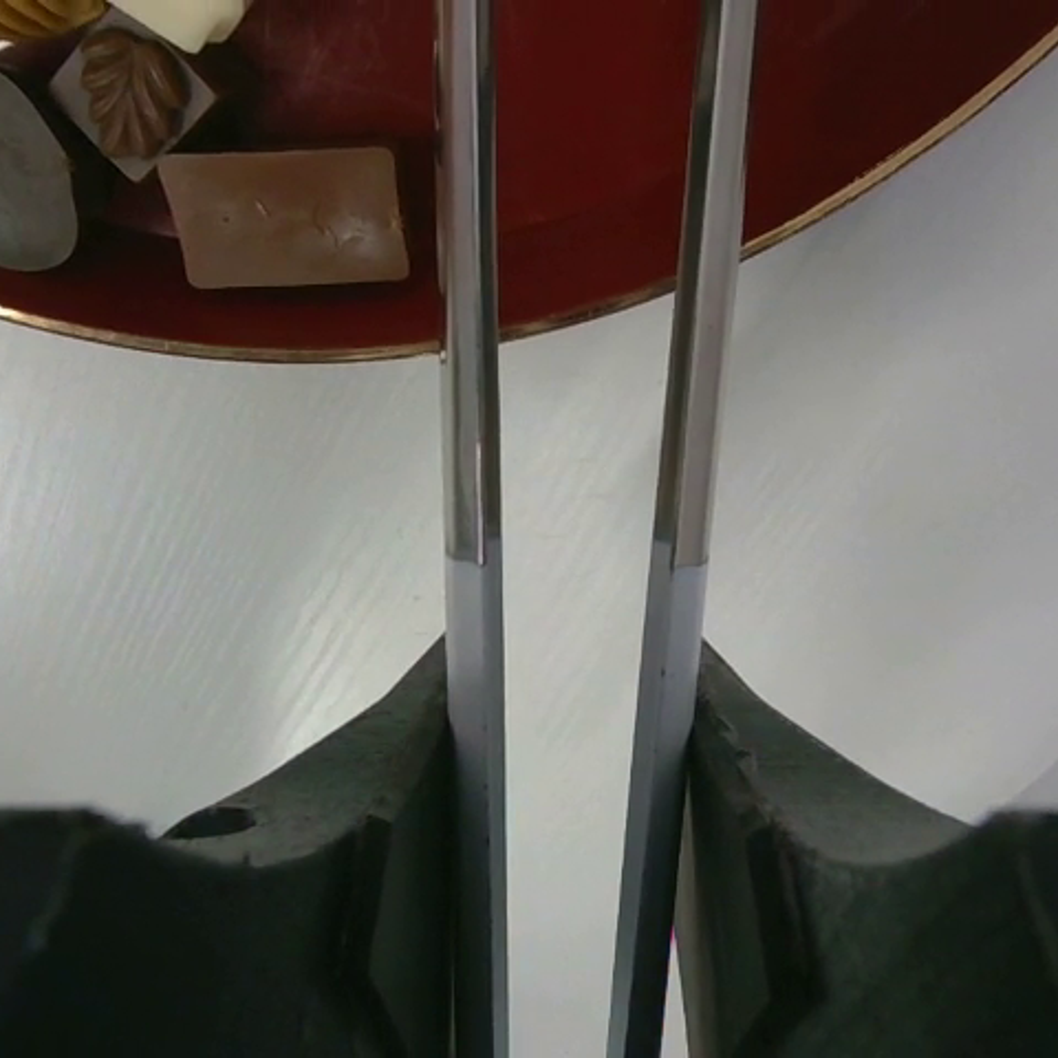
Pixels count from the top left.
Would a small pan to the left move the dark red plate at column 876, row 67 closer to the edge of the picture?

yes

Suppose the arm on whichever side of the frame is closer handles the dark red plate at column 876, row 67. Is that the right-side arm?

yes

